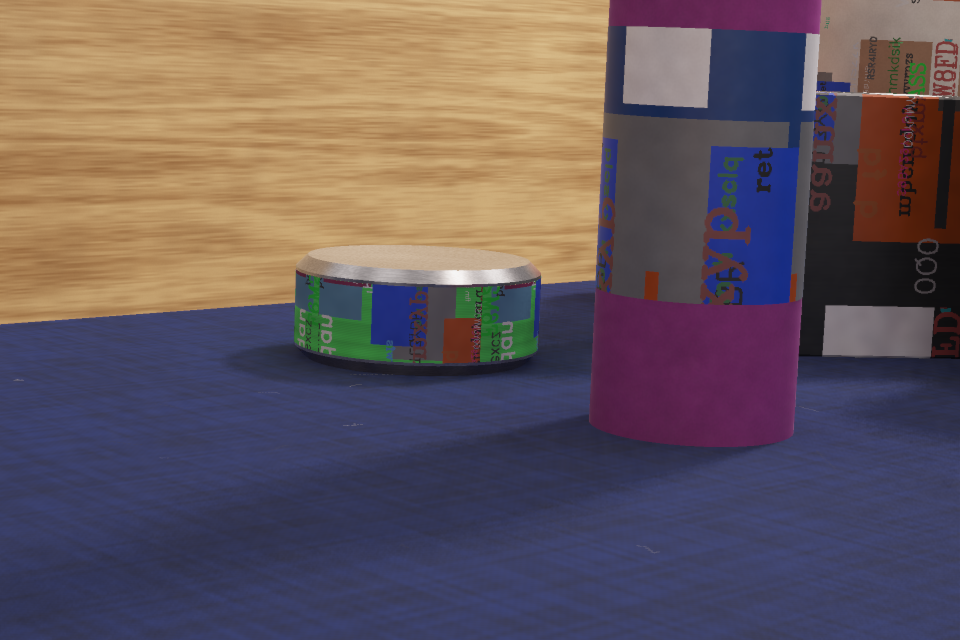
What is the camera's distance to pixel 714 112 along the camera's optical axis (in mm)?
510

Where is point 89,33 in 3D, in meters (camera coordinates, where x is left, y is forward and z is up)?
(0.222, 1.065, 0.163)

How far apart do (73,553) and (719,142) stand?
0.706 ft

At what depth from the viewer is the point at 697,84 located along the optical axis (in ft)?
1.671

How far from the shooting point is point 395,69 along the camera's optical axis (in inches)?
47.94

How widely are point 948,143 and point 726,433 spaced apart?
0.215 metres

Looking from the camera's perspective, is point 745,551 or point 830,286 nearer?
point 745,551

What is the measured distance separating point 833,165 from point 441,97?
594 mm

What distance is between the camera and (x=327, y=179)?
119.3 centimetres

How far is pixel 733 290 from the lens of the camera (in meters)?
0.517

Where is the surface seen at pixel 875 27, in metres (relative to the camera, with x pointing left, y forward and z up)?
(-0.169, 0.799, 0.125)

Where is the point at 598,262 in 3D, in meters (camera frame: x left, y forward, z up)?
(-0.034, 0.541, 0.017)

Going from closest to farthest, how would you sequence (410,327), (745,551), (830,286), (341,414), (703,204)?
(745,551) < (703,204) < (341,414) < (410,327) < (830,286)

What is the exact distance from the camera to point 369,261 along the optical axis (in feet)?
2.069

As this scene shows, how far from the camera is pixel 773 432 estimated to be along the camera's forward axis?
1.742 ft

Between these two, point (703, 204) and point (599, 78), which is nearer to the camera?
point (703, 204)

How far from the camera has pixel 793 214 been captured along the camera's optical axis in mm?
524

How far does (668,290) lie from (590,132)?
2.745ft

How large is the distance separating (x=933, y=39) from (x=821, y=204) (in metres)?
0.154

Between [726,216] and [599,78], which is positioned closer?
[726,216]

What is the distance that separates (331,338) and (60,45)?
0.498m

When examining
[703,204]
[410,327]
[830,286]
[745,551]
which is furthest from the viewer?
[830,286]

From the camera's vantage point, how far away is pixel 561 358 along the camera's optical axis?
2.179ft
